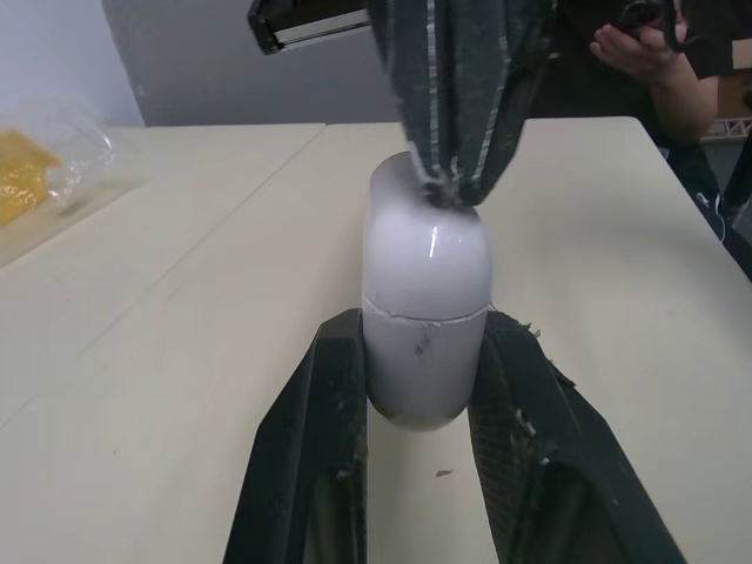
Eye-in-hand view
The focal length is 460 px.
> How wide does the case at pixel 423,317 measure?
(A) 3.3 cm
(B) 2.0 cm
(B) 2.0 cm
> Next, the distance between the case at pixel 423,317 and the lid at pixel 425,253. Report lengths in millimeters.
9 mm.
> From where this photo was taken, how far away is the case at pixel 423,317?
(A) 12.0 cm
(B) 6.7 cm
(B) 6.7 cm
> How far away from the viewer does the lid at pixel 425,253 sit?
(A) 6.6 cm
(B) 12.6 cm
(A) 6.6 cm
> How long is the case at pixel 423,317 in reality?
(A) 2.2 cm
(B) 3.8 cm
(B) 3.8 cm
